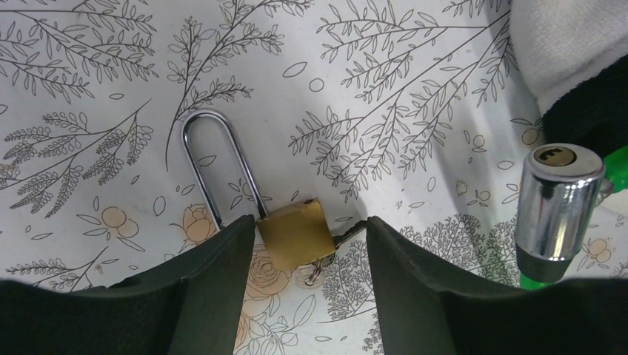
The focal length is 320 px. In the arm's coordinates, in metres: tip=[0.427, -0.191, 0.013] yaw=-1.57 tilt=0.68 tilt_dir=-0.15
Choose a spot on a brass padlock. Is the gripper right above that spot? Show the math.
Brass padlock: at (293, 228)
Where the gripper would land: (310, 220)
Error right in the image: about -0.008 m
Error up in the image: about -0.001 m
Image right, in the arm's axes = (cos(yaw), sin(yaw)) = (cos(-1.57), sin(-1.57)) = (0.001, -1.000)
Image up, in the arm's axes = (-sin(yaw), cos(yaw)) = (1.000, 0.001)
Move = error right * image right + error up * image up = -0.008 * (0.001, -1.000) + (-0.001) * (1.000, 0.001) = (-0.001, 0.008) m
Goal = tip + move = (0.427, -0.191) + (-0.001, 0.008) = (0.426, -0.183) m
Length of the move = sqrt((-0.001)^2 + 0.008^2) = 0.008 m
Lined up (within 0.02 m)? 0.008 < 0.02, so yes
